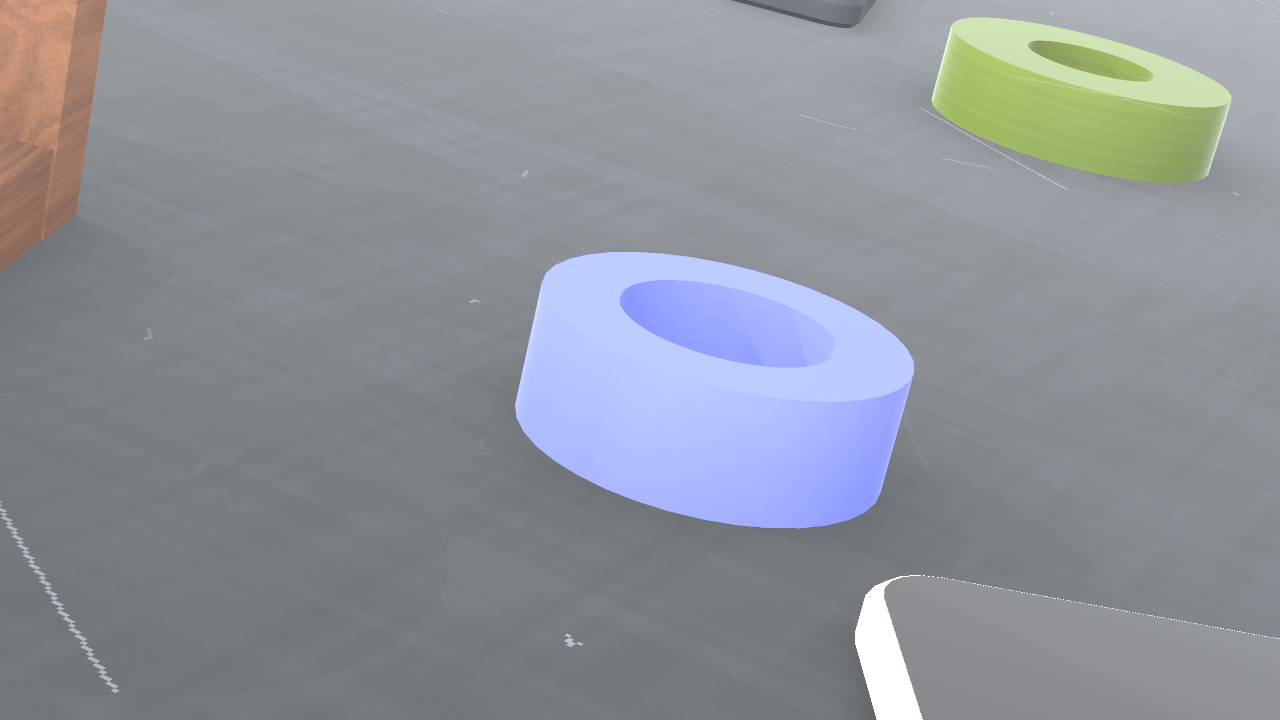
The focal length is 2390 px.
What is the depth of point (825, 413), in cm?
32.0
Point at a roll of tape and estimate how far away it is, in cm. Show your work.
Position in the image: (706, 407)
Edge pixels: (528, 345), (895, 436)
Apparent size = sqrt((895 - 528)^2 + (436 - 345)^2) = 378 px
True size: about 5.3 cm
Depth = focal length * true size / apparent size = 2390 * 5.3 / 378 = 33.5 cm
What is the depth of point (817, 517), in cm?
32.8
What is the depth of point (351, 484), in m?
0.308
